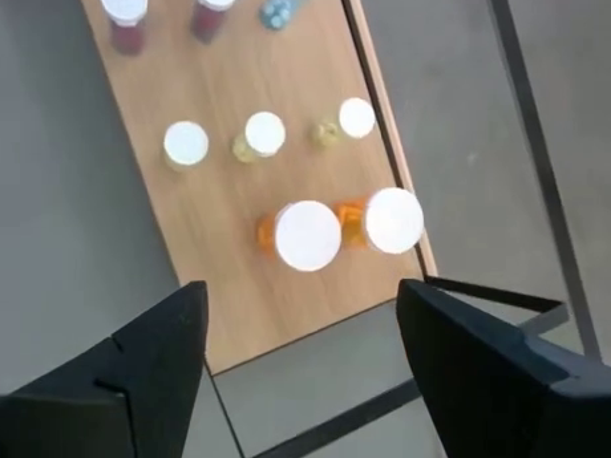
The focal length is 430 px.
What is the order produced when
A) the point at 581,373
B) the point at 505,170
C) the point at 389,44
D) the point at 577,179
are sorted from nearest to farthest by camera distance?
the point at 581,373, the point at 389,44, the point at 505,170, the point at 577,179

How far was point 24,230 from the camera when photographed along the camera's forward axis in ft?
1.03

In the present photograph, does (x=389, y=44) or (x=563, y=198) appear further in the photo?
(x=563, y=198)

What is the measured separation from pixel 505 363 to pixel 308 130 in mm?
298

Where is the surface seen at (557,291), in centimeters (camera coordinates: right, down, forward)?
(87.7, 21.9, 157.7)

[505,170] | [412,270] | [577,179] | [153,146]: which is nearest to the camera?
[153,146]

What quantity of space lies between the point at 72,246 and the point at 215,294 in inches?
4.78

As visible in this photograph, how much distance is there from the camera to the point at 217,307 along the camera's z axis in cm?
32.3

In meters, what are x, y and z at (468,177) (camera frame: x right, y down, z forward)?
(0.520, -0.167, 1.437)

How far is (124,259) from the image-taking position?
0.34m

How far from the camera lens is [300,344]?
1.281 ft

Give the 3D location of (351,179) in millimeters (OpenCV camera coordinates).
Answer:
(37, -40, 361)

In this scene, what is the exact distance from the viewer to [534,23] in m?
1.54

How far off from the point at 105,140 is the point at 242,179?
4.60 inches

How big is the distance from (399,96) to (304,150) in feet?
3.58

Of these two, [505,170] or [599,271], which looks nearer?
[505,170]

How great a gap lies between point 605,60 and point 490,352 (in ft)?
6.58

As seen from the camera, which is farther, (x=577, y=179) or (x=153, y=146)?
(x=577, y=179)

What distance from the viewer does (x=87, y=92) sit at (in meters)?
0.33

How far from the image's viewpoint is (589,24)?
1.63 m

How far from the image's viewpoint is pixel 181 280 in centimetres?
31.5

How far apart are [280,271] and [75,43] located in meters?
0.24

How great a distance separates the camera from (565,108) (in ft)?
5.22
